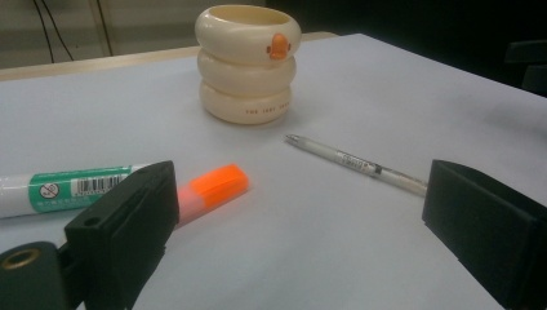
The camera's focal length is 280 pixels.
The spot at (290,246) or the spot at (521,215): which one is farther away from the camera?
My answer is the spot at (290,246).
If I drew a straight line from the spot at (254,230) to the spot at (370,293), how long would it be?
Approximately 82 millimetres.
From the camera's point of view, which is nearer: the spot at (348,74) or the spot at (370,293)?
The nearer one is the spot at (370,293).
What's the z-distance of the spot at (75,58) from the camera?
Looks like 1198 millimetres.
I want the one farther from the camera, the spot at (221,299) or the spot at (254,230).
The spot at (254,230).
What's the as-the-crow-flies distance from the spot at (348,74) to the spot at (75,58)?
Straight line: 1266 millimetres.
